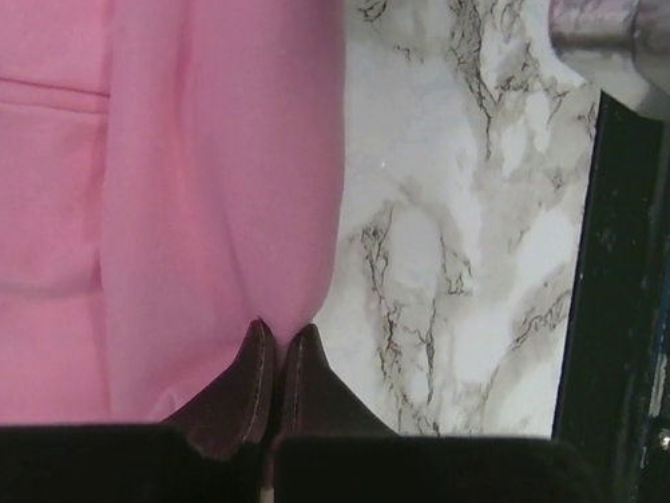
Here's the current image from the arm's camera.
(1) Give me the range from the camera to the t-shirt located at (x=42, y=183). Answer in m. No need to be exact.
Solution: That's 0.17 metres.
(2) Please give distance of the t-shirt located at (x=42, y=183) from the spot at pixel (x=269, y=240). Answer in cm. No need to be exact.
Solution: My estimate is 8 centimetres.
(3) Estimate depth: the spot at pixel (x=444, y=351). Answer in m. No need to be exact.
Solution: The spot at pixel (x=444, y=351) sits about 0.24 metres away.
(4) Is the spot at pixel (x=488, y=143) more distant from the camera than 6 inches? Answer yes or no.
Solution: yes
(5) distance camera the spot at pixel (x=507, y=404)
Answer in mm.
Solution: Somewhere near 256 millimetres.
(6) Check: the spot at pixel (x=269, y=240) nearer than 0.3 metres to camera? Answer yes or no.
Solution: yes
